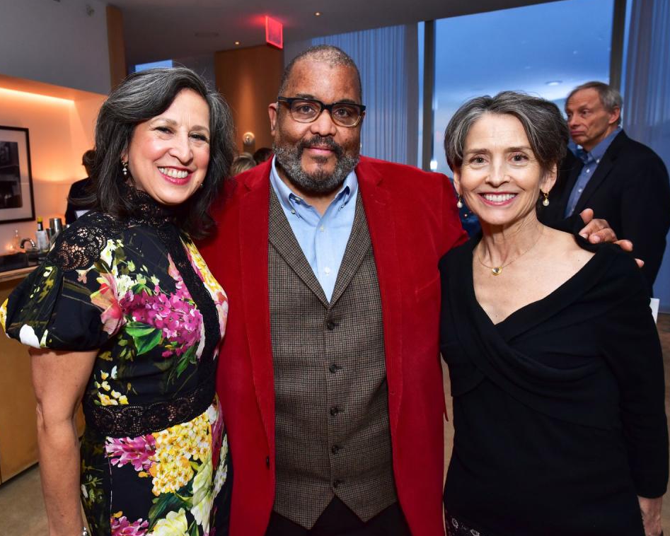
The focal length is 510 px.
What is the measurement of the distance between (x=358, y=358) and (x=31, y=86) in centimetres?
460

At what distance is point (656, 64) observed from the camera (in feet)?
19.0

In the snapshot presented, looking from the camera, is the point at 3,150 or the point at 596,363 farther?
the point at 3,150

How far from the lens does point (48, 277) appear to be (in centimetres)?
103

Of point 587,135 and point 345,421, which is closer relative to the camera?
point 345,421

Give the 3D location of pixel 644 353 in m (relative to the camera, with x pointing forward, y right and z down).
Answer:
(1.16, 0.70, 0.19)

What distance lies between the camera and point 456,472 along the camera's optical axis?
1.33 meters

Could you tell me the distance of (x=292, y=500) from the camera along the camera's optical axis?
1.45 meters

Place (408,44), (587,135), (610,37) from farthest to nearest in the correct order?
(408,44), (610,37), (587,135)

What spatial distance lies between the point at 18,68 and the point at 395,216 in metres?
4.53

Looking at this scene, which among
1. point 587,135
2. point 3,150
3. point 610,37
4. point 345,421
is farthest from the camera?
point 610,37

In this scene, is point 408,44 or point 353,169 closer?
point 353,169

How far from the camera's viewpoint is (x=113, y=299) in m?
1.06

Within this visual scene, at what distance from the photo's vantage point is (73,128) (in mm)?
5424

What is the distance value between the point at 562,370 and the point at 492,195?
1.48 feet

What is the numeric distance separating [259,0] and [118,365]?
18.6 feet

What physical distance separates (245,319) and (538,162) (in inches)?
33.6

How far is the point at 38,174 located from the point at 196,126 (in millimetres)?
4745

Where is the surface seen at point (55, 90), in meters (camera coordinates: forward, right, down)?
(4.75, -2.61, -1.66)

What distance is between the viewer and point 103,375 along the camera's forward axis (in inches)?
44.2

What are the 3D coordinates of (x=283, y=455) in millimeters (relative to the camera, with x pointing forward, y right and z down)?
(1456, -147, 535)

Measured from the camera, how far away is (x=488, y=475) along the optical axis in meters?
1.24

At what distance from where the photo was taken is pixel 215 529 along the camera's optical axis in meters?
1.37
